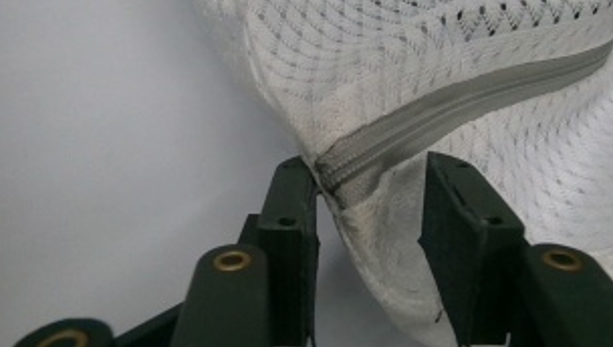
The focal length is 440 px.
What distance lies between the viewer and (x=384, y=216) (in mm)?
107

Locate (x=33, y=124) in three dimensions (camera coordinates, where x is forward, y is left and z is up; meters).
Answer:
(0.155, 0.094, 0.017)

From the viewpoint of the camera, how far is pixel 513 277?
2.80 inches

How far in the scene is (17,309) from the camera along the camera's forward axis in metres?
0.12

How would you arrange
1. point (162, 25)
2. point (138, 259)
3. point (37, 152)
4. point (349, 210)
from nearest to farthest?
point (349, 210)
point (138, 259)
point (37, 152)
point (162, 25)

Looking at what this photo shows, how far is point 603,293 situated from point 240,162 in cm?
10.9

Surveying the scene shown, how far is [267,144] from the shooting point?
150mm

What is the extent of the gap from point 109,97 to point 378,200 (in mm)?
109

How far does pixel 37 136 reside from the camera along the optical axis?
0.15 meters

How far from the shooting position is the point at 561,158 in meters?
0.14

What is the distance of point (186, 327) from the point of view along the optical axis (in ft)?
0.19

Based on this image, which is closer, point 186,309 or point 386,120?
point 186,309

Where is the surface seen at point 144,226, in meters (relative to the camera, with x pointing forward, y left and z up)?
(0.133, 0.048, -0.016)

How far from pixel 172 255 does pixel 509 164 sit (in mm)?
106

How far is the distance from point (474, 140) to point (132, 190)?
0.355ft

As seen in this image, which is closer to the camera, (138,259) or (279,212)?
(279,212)

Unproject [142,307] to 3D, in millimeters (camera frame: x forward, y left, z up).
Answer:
(119, 44, -36)

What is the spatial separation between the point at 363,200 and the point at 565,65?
107 millimetres

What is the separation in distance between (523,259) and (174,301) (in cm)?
9.0

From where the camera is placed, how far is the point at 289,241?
0.247 feet

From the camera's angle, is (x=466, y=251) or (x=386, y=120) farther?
(x=386, y=120)

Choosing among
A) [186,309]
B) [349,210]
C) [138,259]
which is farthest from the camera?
[138,259]

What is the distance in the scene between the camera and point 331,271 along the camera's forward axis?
10.6 cm
